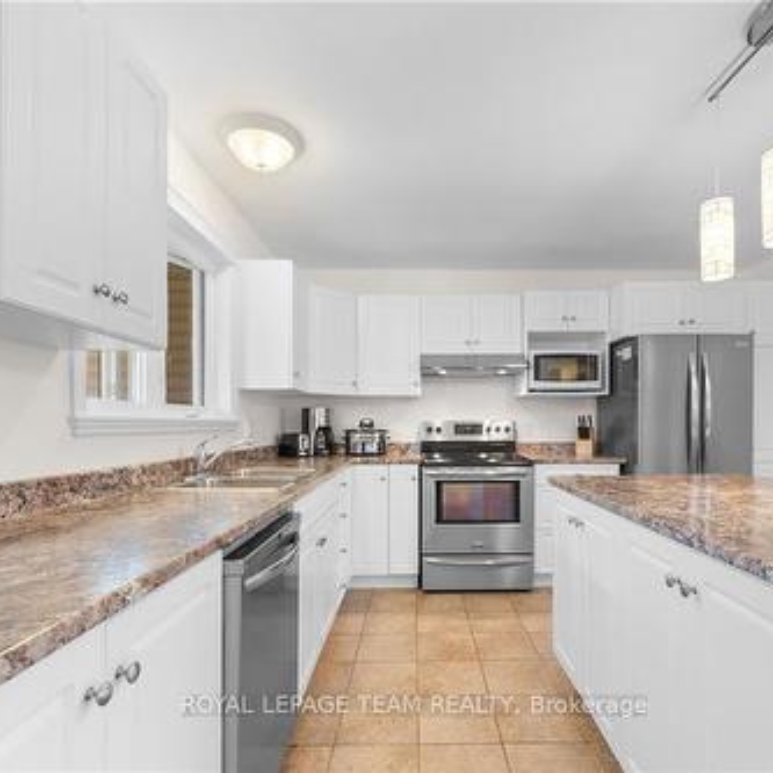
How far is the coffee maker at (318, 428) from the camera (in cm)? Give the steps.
Opposite edges: (312, 405), (321, 456)
True size ~ 39.8 cm
Size in pixels = sqrt((321 - 312)**2 + (456 - 405)**2) = 52 px
Focal length ~ 520 px
Distance = focal length * true size / size in pixels = 520 * 39.8 / 52 = 398.0 cm
